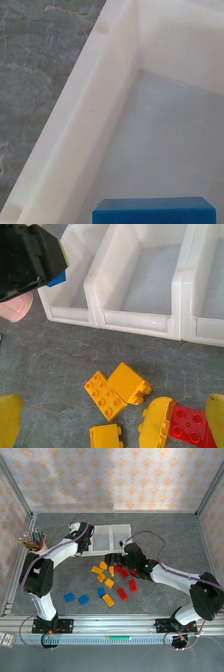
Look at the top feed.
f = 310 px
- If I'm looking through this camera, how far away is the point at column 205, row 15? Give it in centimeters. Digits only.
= 14.7
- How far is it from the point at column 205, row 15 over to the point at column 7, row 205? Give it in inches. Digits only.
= 4.8
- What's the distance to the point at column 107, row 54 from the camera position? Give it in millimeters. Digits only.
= 146
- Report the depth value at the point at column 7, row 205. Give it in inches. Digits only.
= 4.7
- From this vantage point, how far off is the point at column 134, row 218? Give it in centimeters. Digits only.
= 7.5
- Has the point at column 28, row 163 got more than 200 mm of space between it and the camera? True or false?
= false
